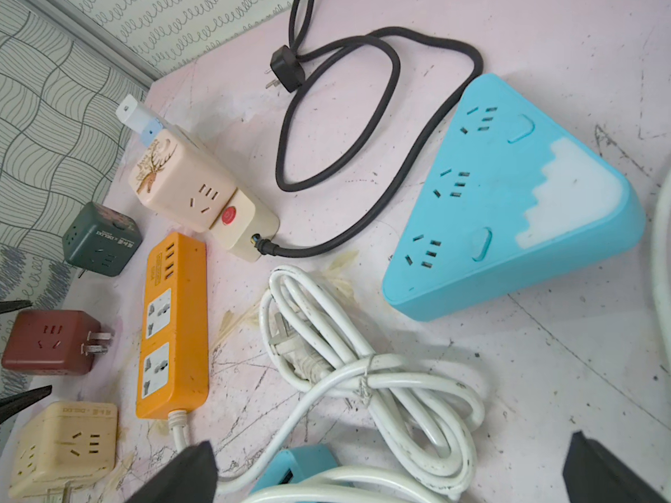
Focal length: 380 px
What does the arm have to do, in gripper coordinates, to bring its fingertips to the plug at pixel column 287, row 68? left: 0.103 m, then up: 0.070 m, then forward: 0.358 m
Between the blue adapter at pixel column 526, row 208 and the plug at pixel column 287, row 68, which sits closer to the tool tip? the blue adapter
